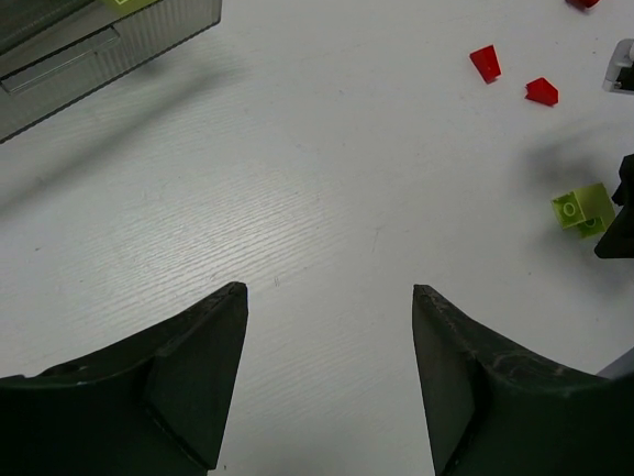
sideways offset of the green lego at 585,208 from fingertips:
right: 23.3 cm
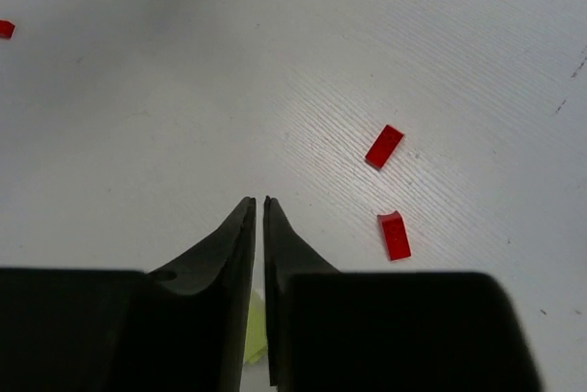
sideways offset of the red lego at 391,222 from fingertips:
right: 9.2 cm
